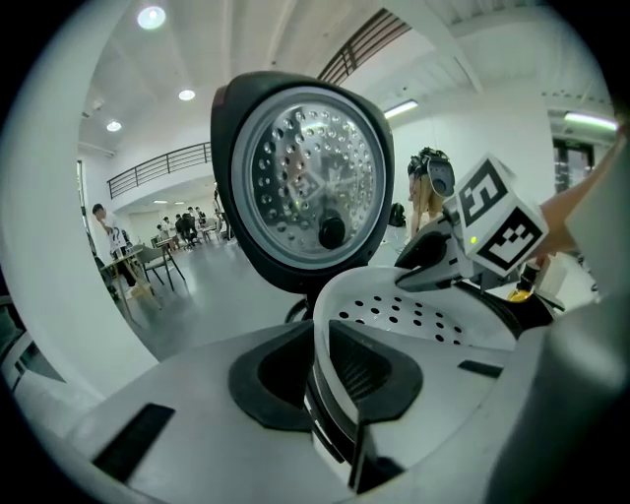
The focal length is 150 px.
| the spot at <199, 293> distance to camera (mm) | 1589 |
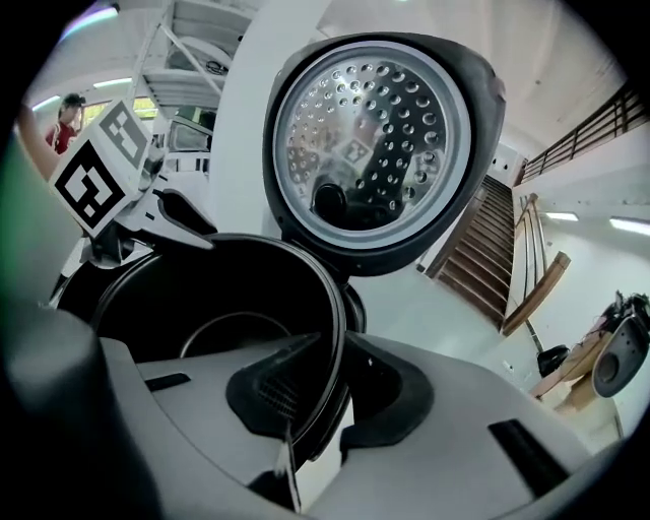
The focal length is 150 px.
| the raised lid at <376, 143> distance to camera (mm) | 121 |
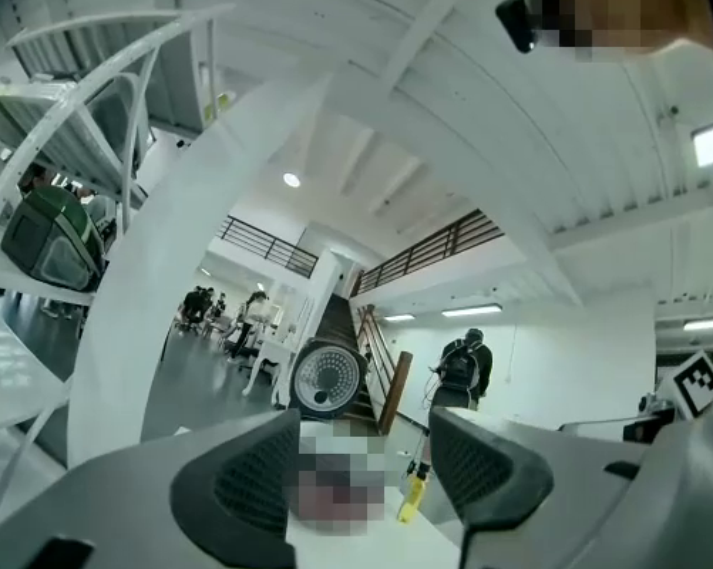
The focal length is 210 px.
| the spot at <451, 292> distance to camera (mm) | 3463 |
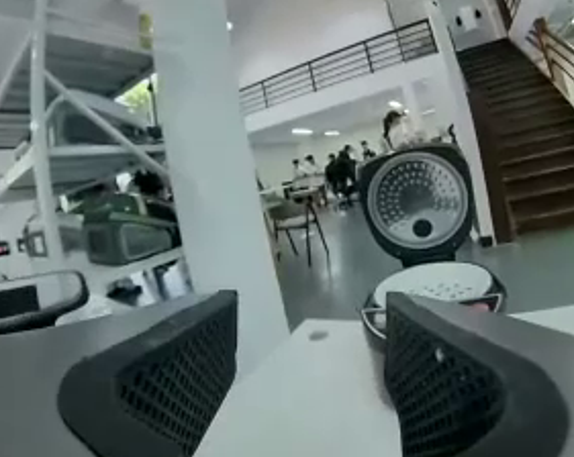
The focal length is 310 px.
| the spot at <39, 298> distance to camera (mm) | 200 |
